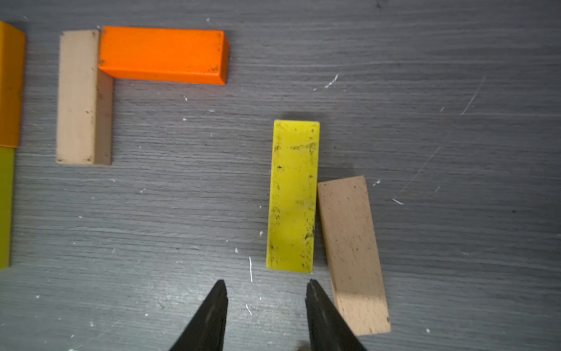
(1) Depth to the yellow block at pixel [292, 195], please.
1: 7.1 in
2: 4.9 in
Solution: 2
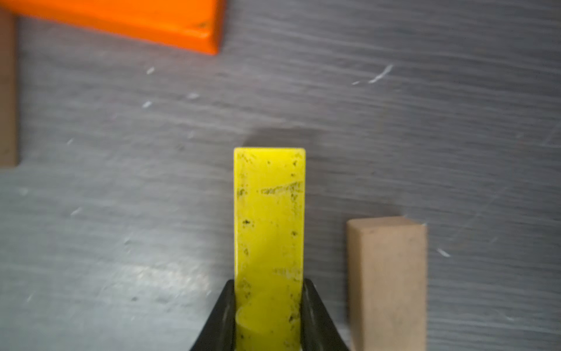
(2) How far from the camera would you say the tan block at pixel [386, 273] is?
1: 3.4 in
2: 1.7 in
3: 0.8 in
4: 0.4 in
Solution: 1
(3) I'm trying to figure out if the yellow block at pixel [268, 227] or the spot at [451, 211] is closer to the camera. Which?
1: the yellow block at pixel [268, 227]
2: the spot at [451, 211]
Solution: 1
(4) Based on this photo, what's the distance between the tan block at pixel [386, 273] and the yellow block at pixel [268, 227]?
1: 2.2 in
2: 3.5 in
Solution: 1
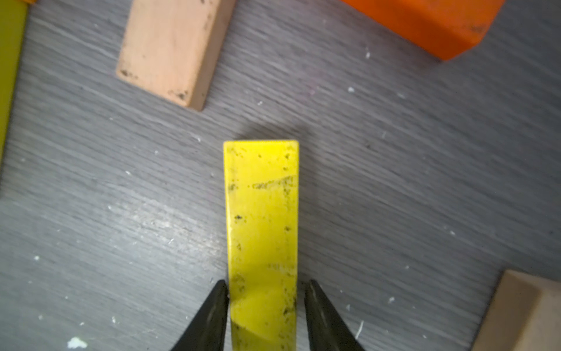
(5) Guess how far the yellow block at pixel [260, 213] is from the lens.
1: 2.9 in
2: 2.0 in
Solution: 1
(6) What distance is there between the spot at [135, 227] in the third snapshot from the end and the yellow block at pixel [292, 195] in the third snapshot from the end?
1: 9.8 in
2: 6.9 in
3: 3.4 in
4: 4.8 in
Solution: 4
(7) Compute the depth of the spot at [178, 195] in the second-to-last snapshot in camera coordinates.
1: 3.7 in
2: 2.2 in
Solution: 1
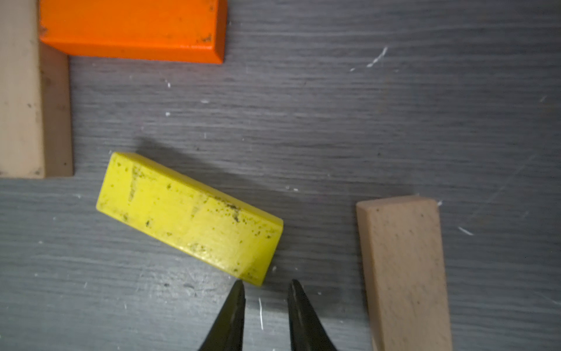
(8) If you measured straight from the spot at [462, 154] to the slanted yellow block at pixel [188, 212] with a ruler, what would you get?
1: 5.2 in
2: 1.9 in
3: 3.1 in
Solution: 1
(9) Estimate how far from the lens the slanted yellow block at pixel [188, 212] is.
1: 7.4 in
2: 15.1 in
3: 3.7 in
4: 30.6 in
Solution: 3
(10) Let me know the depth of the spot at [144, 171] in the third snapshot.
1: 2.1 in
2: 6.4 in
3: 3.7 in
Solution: 3
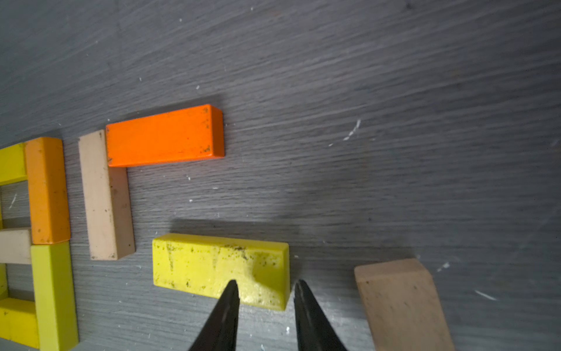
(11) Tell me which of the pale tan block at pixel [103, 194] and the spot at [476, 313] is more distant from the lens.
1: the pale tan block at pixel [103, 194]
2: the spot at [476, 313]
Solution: 1
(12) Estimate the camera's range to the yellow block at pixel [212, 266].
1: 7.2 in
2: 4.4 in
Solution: 2
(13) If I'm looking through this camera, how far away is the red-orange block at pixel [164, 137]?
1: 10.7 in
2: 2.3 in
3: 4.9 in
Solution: 3
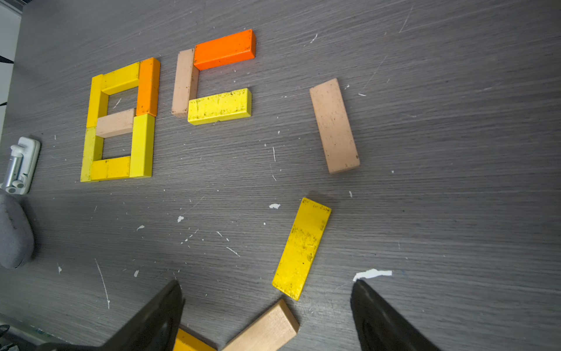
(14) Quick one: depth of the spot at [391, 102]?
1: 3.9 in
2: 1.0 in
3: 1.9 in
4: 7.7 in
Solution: 4
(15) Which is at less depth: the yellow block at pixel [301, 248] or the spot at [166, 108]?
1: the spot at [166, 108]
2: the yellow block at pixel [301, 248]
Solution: 2
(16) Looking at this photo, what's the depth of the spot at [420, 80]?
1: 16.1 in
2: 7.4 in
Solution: 2
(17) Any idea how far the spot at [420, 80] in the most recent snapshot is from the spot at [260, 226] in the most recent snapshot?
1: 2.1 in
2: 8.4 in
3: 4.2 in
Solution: 2
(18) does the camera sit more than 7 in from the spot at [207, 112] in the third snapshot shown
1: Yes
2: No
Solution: 2
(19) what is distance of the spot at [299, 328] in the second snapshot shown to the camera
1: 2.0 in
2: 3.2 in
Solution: 2
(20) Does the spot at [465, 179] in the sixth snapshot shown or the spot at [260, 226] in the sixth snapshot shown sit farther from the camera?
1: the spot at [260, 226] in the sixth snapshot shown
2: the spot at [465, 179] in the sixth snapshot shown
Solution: 1
